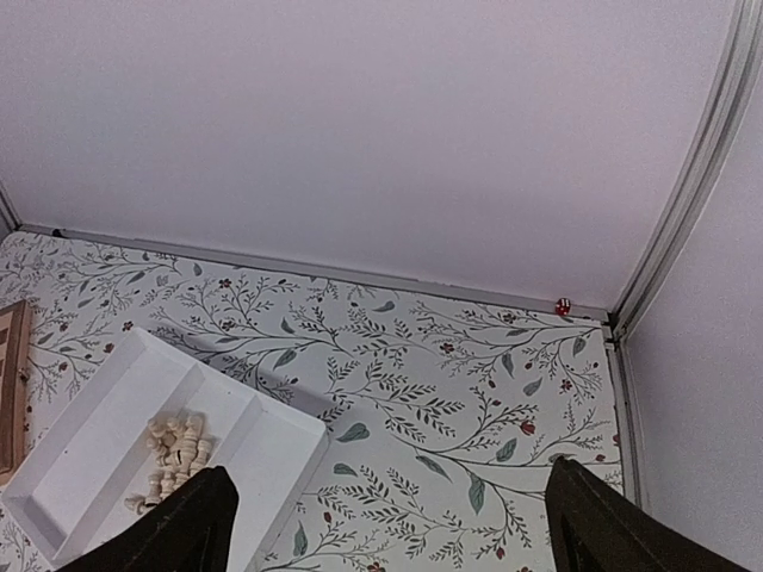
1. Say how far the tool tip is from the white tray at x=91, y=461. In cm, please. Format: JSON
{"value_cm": 41.0}
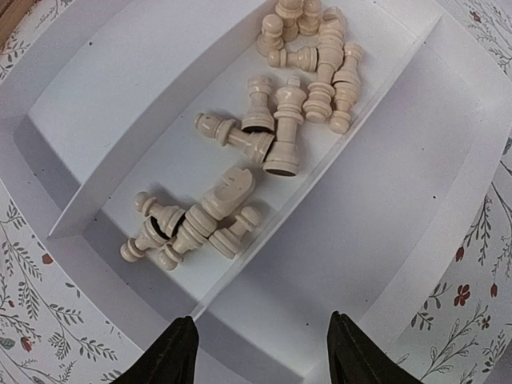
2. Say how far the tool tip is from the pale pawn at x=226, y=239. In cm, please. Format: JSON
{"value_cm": 4.7}
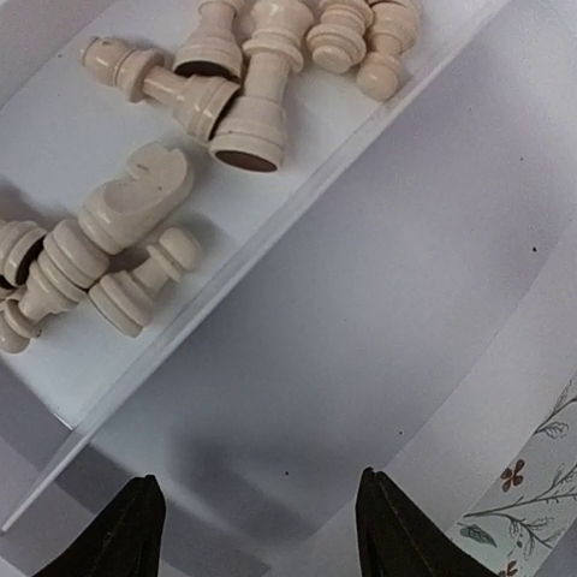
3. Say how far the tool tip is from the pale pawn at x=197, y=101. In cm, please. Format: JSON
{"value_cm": 9.5}
